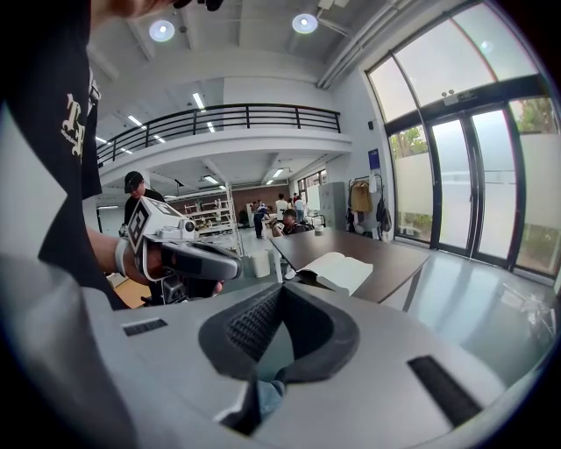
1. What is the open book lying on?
A dark brown table
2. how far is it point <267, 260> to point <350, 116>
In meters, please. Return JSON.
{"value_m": 4.29}
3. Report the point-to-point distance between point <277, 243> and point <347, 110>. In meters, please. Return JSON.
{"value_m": 4.26}
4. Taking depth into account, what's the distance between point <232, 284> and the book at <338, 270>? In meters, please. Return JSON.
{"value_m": 1.91}
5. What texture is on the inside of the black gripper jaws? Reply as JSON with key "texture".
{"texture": "ridged grid"}
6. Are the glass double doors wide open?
No, they're closed.
